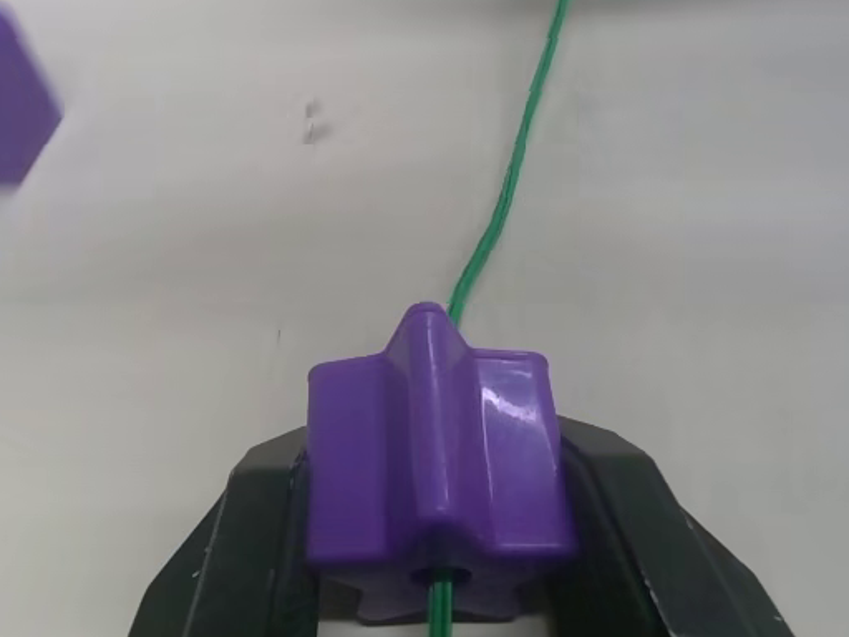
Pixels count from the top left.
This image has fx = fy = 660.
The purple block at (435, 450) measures 3.0 centimetres across.
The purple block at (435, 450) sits 7.0 centimetres from the camera.
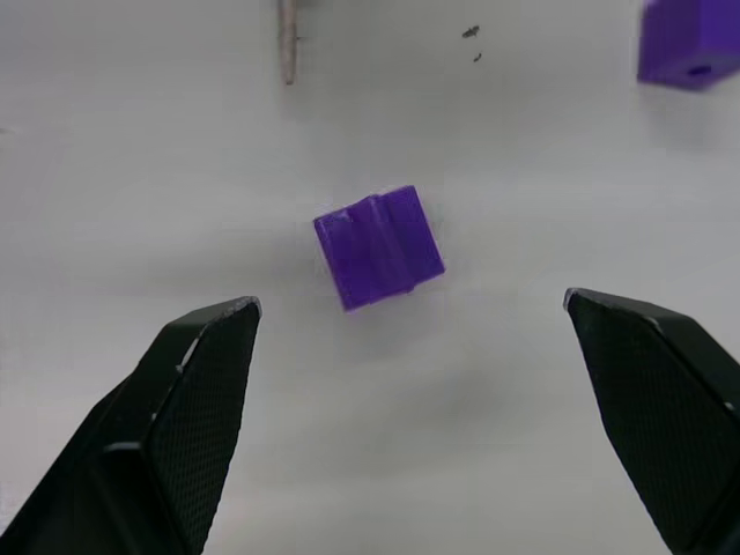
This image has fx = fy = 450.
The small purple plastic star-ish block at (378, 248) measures 3.1 centimetres across.
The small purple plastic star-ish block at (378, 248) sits 13.2 centimetres from the camera.
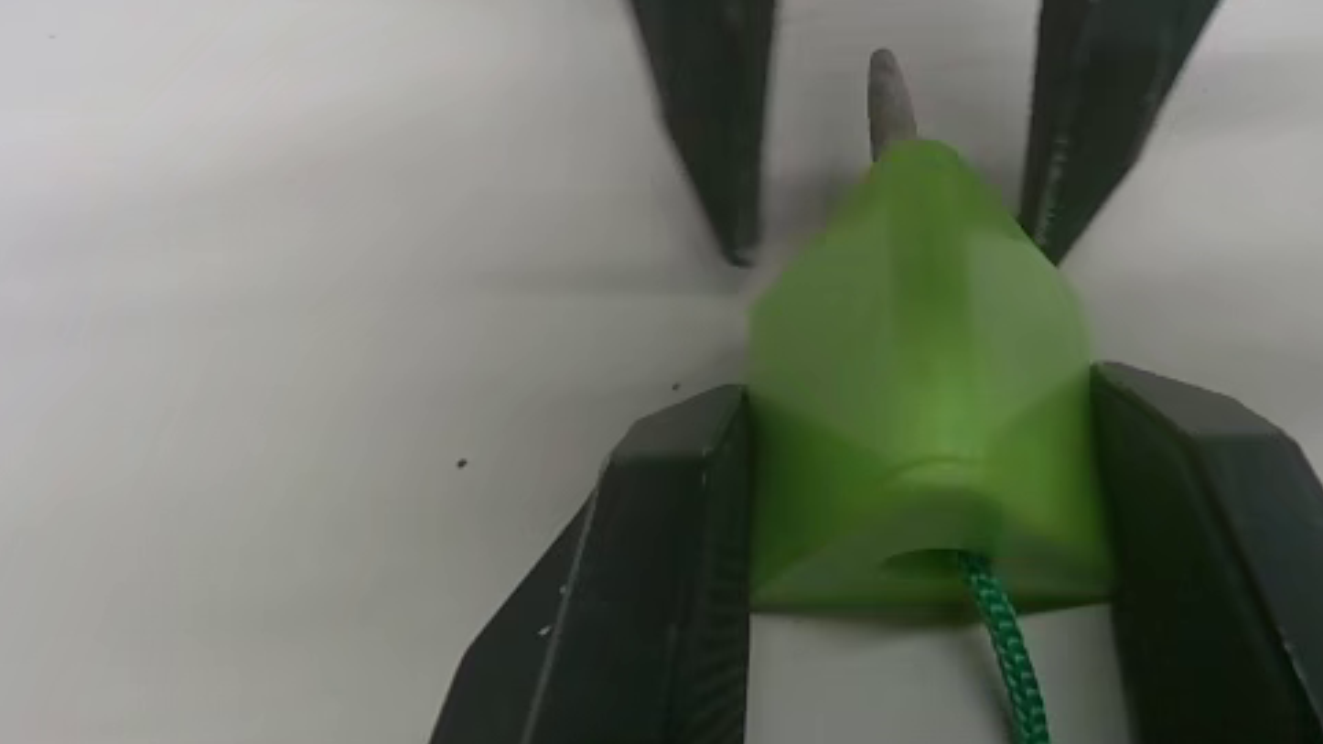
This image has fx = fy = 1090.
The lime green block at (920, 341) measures 2.9 centimetres across.
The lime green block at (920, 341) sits 8.0 centimetres from the camera.
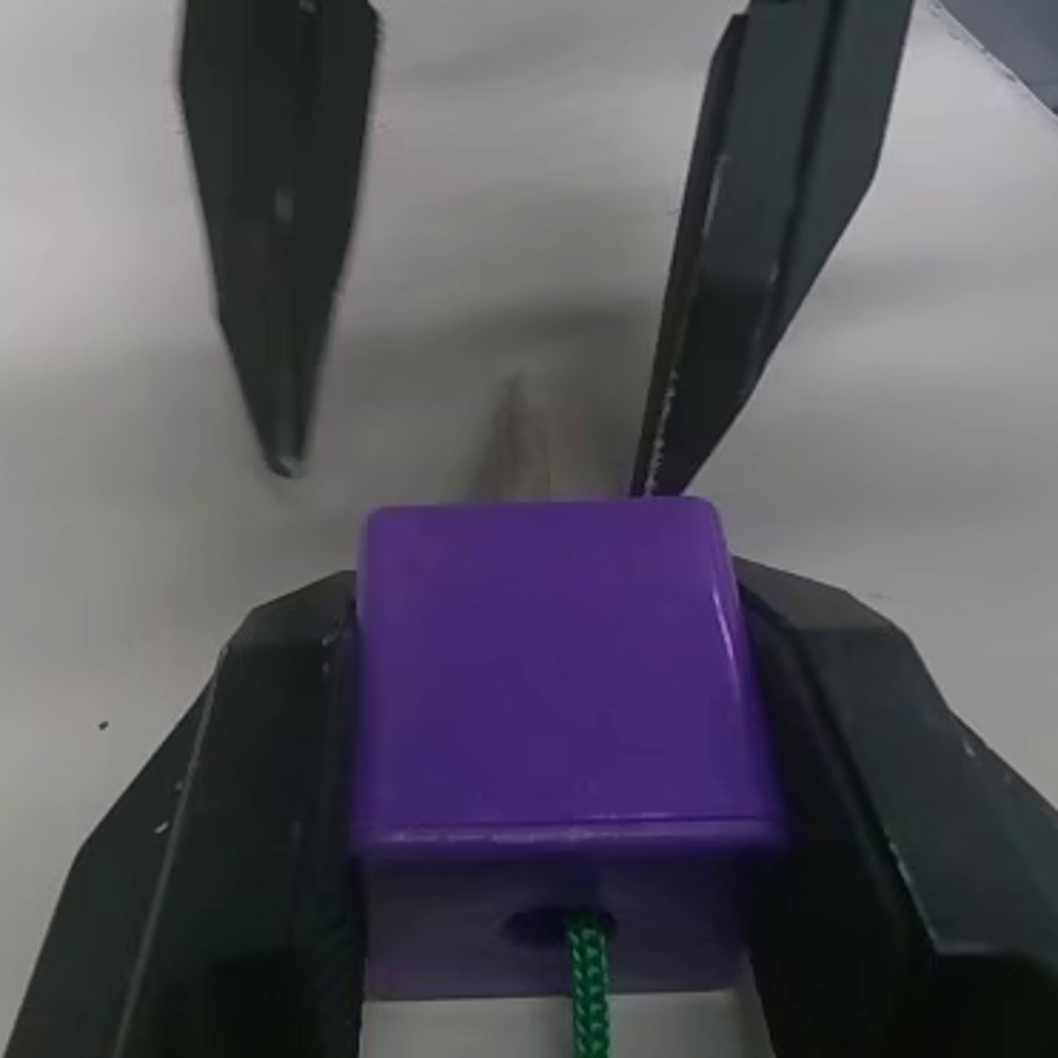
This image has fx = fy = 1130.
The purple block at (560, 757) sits 7.3 centimetres from the camera.
